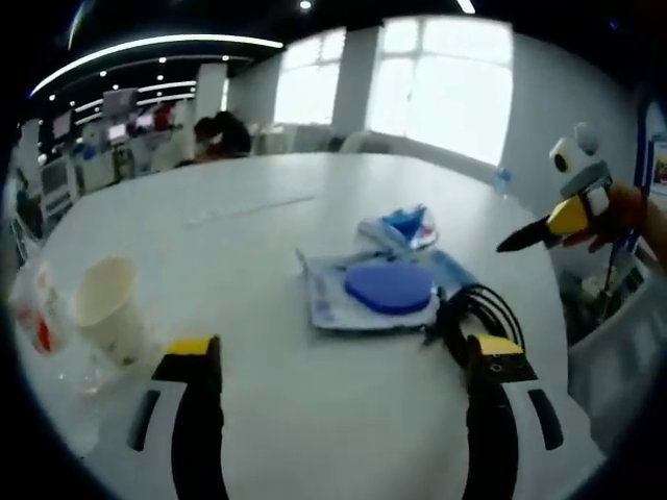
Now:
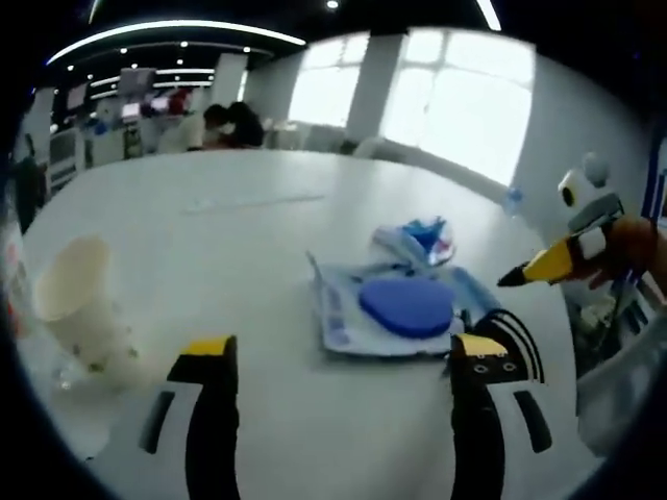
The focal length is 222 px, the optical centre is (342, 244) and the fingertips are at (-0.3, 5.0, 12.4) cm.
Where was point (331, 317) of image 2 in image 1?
[318, 301]
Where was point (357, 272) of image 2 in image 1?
[342, 262]
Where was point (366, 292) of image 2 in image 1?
[350, 278]
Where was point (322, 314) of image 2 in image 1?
[310, 300]
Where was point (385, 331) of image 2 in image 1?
[368, 310]
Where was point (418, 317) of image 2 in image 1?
[399, 296]
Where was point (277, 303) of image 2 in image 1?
[273, 295]
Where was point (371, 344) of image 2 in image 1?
[354, 321]
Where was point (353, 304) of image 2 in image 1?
[338, 289]
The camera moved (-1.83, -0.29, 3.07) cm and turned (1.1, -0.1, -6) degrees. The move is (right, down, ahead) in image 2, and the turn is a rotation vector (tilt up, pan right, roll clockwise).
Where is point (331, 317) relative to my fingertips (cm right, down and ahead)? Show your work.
Same point in image 1: (318, 301)
Lens distortion: small
Without the rotation = (318, 301) rotated by (-1.1, 0.1, 6) degrees = (312, 303)
Shift in x = 312 - 331 = -19 px
Pixels from centre = 312 - 342 = -30 px
Depth = (focal length * move right - pixels from centre * move ahead) / shift = (222 * (-1.83) - (-30) * 3.07) / (-19) = (-406.26 - (-92.1)) / (-19) = -314.16 / (-19) = 16.5 cm
Right of the camera ≈ -0.8 cm
Down from the camera ≈ 5.6 cm
From the fingertips = (right, down, depth) - fingertips = (-0.8, 5.6, 16.5) - (-0.3, 5.0, 12.4) = (-0.5, 0.6, 4.1) cm
Would closing now pinch that exact spot? no
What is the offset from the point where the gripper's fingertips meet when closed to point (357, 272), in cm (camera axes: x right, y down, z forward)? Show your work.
Same point in image 1: (342, 262)
Lens distortion: small
Without the rotation = (342, 262) rotated by (-1.1, 0.1, 6) degrees = (340, 266)
Shift in x = 340 - 357 = -17 px
Pixels from centre = 340 - 342 = -2 px
Depth = (focal length * move right - pixels from centre * move ahead) / shift = (222 * (-1.83) - (-2) * 3.07) / (-17) = (-406.26 - (-6.14)) / (-17) = -400.12 / (-17) = 23.5 cm
Right of the camera = (x - centre x) * depth / focal length = (357 - 342) * 23.5 / 222 = 1.6 cm
Down from the camera = (y - centre y) * depth / focal length = (272 - 244) * 23.5 / 222 = 3.0 cm
From the fingertips = (right, down, depth) - fingertips = (1.6, 3.0, 23.5) - (-0.3, 5.0, 12.4) = (1.9, -2.0, 11.1) cm
Would closing now pinch that exact spot? no
